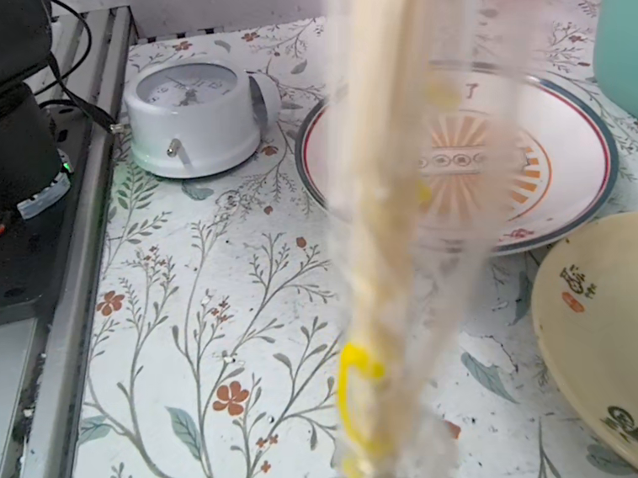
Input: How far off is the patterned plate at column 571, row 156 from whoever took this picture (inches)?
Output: Around 14.2 inches.
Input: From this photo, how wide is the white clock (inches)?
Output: About 3.9 inches across.
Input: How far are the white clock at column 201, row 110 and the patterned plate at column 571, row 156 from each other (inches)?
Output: Estimated: 9.3 inches.
